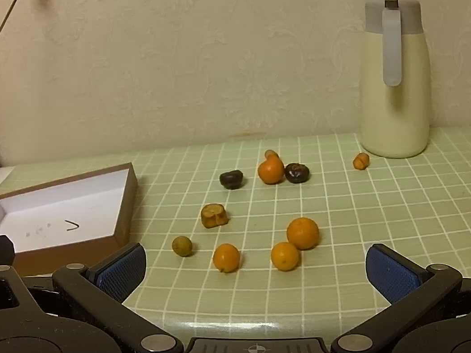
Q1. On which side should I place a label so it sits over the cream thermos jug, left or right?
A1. right

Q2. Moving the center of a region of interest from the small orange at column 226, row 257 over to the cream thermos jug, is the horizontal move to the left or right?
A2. right

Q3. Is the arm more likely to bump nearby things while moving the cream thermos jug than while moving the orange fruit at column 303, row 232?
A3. yes

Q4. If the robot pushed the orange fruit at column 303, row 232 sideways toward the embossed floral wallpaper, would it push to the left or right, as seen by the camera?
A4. left

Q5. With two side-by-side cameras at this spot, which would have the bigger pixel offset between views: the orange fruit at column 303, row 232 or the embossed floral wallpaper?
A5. the orange fruit

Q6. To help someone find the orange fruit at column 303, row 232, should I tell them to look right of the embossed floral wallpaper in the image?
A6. yes

